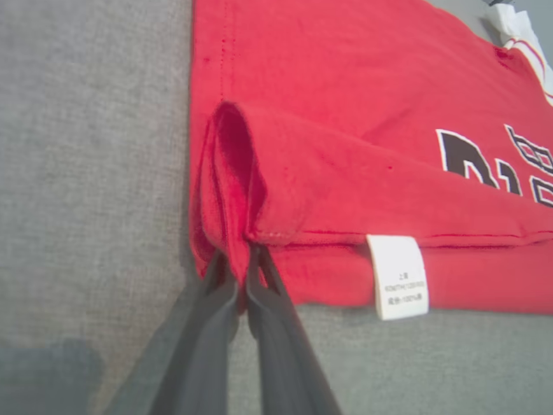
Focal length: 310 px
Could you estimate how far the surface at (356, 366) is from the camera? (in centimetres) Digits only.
13.4
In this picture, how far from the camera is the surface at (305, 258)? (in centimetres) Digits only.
11.8
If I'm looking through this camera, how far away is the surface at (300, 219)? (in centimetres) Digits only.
11.0
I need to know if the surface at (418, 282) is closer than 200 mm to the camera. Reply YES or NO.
YES
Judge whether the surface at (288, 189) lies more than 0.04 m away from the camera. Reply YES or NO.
YES
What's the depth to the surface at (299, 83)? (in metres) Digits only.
0.152
